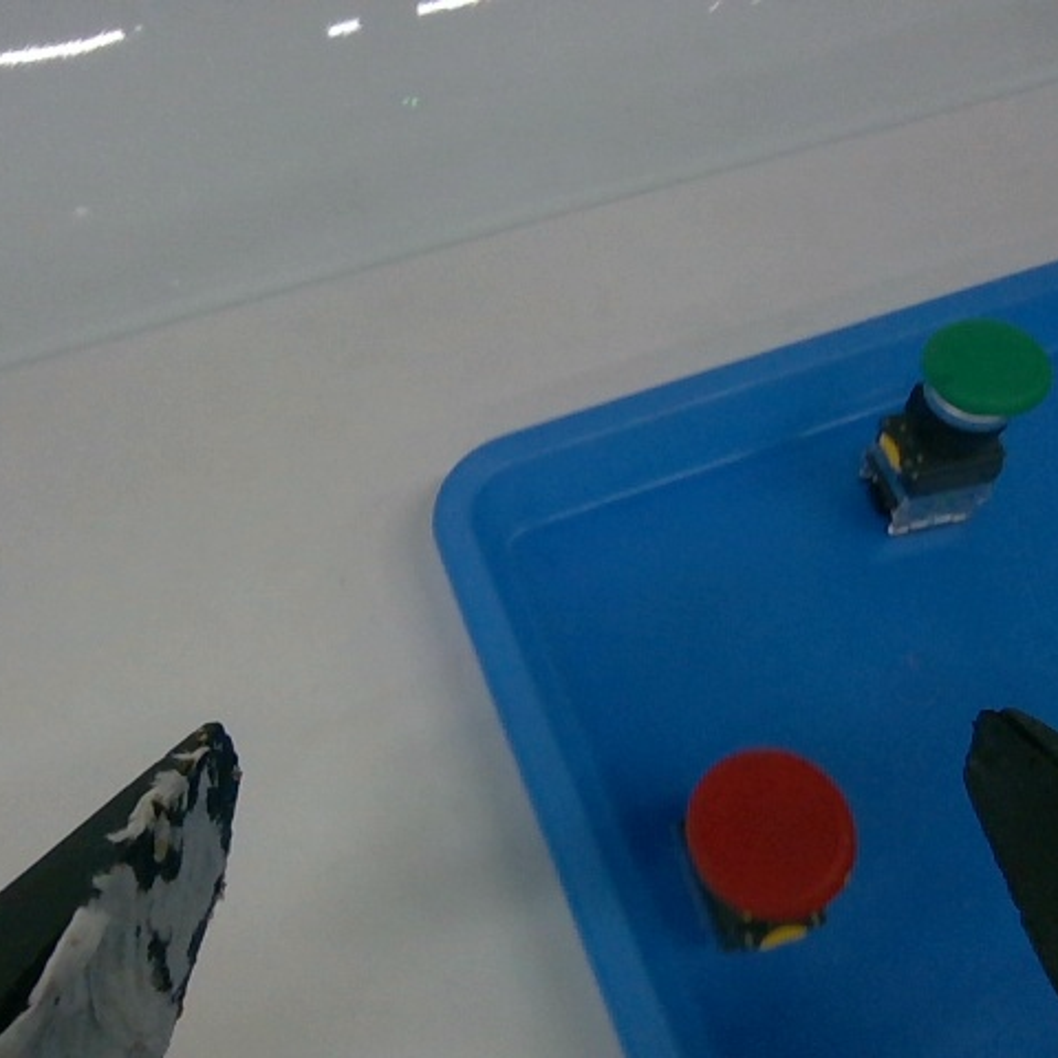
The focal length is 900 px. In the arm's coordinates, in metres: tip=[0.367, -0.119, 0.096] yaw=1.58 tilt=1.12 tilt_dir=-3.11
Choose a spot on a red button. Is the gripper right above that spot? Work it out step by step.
Red button: pixel (772, 838)
Where the gripper would land: (604, 980)
Offset right in the image: about 0.039 m
Offset up in the image: about 0.022 m
Image right, in the arm's axes = (cos(yaw), sin(yaw)) = (cos(1.58), sin(1.58)) = (-0.009, 1.000)
Image up, in the arm's axes = (-sin(yaw), cos(yaw)) = (-1.000, -0.009)
Move = offset right * image right + offset up * image up = 0.039 * (-0.009, 1.000) + 0.022 * (-1.000, -0.009) = (-0.022, 0.039) m
Goal = tip + move = (0.367, -0.119) + (-0.022, 0.039) = (0.345, -0.080) m
Length of the move = sqrt((-0.022)^2 + 0.039^2) = 0.045 m
Lined up (within 0.02 m)? 0.045 >= 0.02, so no
